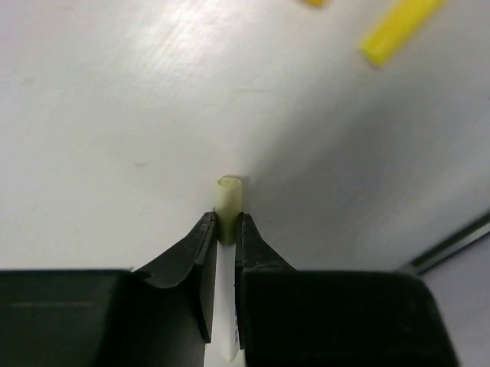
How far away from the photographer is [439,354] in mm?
29

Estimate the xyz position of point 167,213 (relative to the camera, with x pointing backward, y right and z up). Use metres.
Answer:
(-0.156, -0.037, -0.014)

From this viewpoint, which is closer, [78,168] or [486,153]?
[486,153]

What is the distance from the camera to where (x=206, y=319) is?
8.0cm

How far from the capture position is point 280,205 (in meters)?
0.15

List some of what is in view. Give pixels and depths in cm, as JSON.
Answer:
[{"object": "bench", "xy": [115, 115], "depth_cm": 13.7}]

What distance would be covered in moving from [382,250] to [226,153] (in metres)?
0.09

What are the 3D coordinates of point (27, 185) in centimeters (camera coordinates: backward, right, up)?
(-15.9, -11.3, 0.1)

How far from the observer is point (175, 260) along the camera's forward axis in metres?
0.09

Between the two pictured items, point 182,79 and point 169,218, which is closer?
point 182,79

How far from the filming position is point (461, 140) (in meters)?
0.12

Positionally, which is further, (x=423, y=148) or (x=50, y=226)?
(x=50, y=226)

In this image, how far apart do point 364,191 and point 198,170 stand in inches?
3.09

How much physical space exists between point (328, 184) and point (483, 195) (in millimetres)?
68

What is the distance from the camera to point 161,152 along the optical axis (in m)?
0.14

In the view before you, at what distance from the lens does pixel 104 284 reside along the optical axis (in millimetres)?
33

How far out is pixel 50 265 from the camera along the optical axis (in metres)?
0.18

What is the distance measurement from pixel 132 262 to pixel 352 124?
0.451 ft
